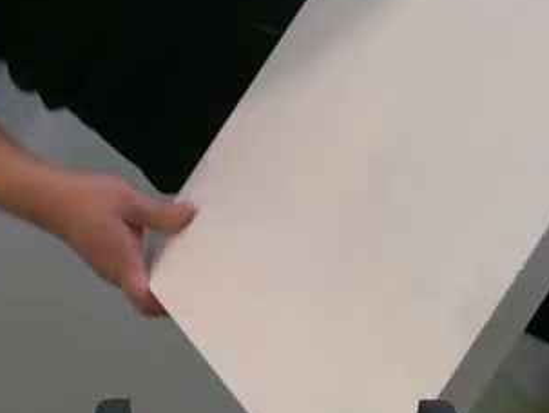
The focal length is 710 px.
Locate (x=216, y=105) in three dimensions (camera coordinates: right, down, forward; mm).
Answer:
(-58, -99, 705)

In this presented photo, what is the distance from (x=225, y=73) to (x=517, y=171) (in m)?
0.455

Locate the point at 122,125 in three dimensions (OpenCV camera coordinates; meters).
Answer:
(-0.158, -0.083, 0.731)

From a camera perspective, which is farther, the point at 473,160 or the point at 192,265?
the point at 192,265

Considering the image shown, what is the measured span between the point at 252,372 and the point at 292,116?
20.7 centimetres

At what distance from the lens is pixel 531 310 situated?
9.94 inches

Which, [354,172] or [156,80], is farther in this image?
[156,80]

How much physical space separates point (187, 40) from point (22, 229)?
0.805 meters

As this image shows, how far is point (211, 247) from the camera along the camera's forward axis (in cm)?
47.7

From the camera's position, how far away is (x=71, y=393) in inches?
56.29

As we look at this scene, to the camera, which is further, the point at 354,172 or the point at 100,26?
the point at 100,26

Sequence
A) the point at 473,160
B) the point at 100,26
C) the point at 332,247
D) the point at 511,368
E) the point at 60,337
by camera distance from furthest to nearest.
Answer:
the point at 60,337, the point at 511,368, the point at 100,26, the point at 332,247, the point at 473,160

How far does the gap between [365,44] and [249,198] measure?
4.83 inches

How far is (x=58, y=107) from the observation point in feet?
2.396

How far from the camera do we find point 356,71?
44.7 centimetres

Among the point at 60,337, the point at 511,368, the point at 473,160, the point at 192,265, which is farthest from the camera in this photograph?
the point at 60,337

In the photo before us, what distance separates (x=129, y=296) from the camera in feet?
1.751

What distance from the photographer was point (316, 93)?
47.8 centimetres

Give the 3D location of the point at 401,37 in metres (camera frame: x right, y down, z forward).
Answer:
(0.073, -0.098, 0.423)

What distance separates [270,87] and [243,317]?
23.7cm

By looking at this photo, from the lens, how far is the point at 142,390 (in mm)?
1490

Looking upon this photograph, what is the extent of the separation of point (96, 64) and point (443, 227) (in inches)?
18.85

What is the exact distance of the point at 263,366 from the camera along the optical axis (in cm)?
33.7
